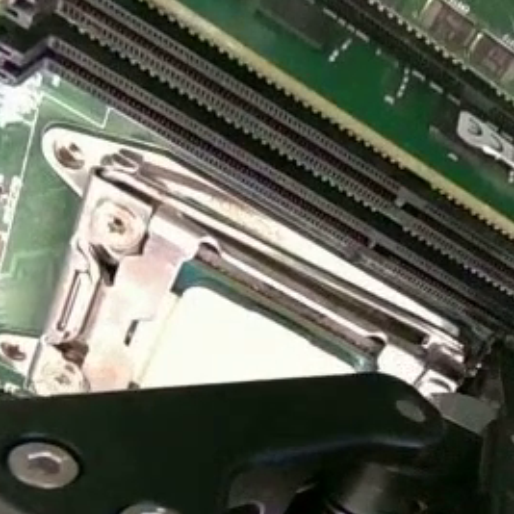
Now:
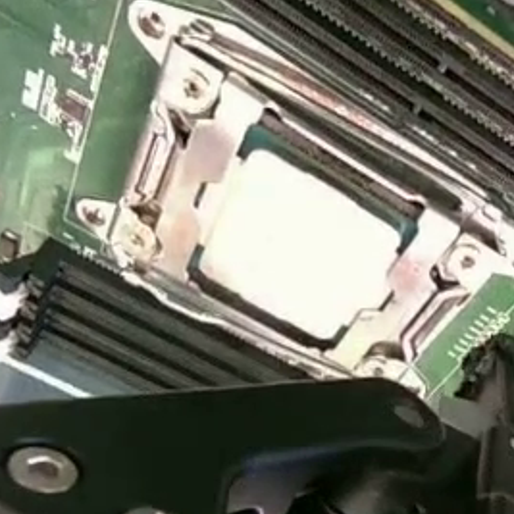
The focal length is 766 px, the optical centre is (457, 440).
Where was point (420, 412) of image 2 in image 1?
on the gripper
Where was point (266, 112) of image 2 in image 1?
[203, 247]
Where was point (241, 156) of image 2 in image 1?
[176, 293]
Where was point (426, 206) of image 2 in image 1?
[386, 342]
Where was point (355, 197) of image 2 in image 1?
[306, 333]
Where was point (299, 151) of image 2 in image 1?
[241, 286]
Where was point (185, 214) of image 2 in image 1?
[115, 352]
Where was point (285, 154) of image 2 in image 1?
[226, 291]
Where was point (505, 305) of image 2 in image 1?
hidden
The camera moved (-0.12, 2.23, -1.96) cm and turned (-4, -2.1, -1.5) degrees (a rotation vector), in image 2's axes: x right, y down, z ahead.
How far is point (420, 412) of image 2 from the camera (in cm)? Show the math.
Match in image 1: it moves with the camera, so can't triangulate
Depth by eye: about 12.1 cm
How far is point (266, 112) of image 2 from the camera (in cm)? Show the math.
Match in image 1: (203, 247)
Lens distortion: small
Corrected for the turn = (203, 247) rotated by (4, 2.1, 1.5) degrees = (235, 185)
Shift in y = 185 - 112 = 73 px
Pixels from centre = 185 - 440 = -255 px
Depth = (focal length * move down - pixels from centre * move ahead) / shift = (766 * 2.23 - (-255) * (-1.96)) / 73 = (1708.18 - 499.8) / 73 = 1208.38 / 73 = 16.6 cm
